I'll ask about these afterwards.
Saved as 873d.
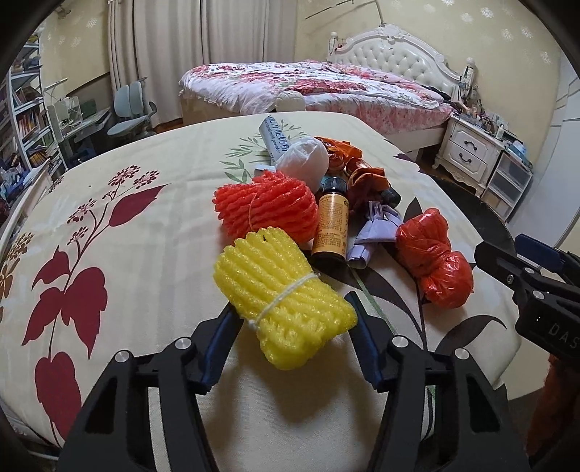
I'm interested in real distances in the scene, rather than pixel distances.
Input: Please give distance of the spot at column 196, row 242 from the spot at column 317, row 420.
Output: 153 millimetres
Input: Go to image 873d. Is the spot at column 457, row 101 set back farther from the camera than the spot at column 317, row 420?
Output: yes
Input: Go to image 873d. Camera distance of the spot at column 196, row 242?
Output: 169 millimetres
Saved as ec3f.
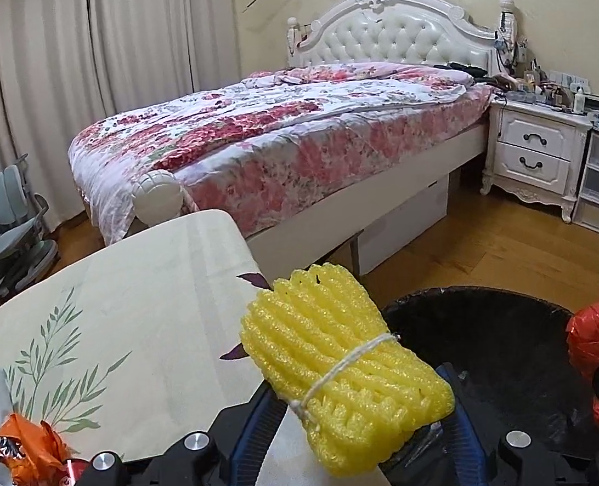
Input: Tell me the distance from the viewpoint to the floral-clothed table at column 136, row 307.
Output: 241 millimetres
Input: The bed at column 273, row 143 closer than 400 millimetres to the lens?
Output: no
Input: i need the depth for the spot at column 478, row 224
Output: 1418 millimetres
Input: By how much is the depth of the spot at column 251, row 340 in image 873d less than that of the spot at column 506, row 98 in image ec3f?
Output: 1249 millimetres
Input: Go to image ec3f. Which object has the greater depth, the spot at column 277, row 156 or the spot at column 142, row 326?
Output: the spot at column 277, row 156
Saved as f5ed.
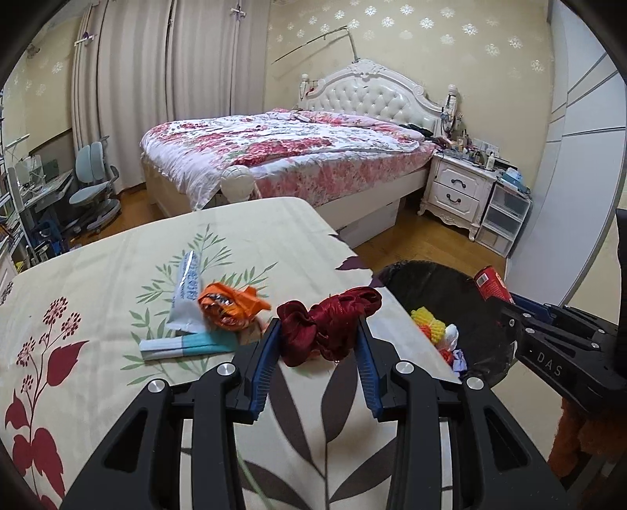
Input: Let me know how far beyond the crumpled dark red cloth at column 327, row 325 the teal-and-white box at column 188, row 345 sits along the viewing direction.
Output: 64 millimetres
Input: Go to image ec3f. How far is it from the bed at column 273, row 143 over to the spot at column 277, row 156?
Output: 33 millimetres
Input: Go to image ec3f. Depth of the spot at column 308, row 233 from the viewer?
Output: 883 millimetres
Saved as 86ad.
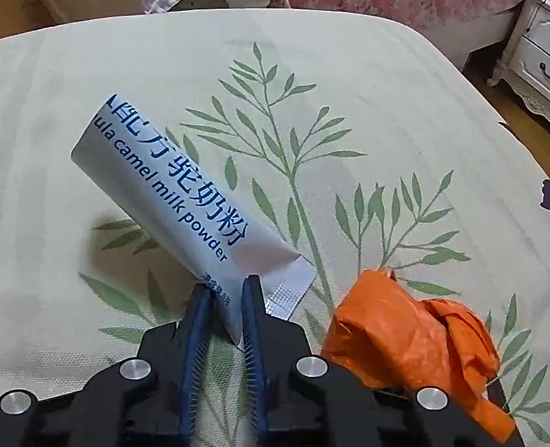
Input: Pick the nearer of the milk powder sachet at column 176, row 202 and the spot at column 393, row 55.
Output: the milk powder sachet at column 176, row 202
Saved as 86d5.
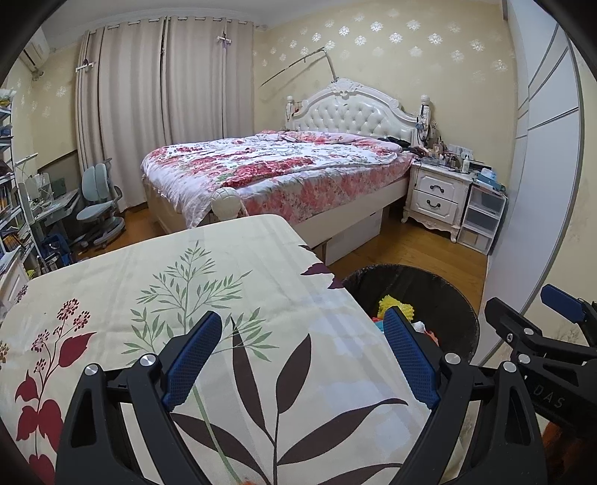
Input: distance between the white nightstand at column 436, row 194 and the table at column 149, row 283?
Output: 1917 millimetres
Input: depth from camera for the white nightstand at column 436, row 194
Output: 1573 millimetres
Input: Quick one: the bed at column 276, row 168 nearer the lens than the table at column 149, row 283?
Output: no
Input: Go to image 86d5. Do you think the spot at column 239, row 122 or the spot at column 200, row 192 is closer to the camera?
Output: the spot at column 200, row 192
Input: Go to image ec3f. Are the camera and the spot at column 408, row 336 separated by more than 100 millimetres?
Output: yes
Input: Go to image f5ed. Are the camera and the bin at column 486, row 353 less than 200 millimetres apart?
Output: no
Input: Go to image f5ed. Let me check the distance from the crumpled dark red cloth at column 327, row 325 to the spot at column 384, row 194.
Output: 1326 millimetres
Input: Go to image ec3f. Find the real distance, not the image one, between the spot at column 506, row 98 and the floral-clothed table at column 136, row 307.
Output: 1799 millimetres
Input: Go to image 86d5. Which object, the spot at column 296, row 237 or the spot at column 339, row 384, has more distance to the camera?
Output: the spot at column 296, row 237
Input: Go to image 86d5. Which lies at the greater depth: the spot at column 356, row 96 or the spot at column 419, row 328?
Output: the spot at column 356, row 96
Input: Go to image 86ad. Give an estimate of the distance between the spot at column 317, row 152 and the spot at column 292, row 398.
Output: 136 millimetres
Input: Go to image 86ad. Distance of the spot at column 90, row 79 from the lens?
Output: 196 millimetres
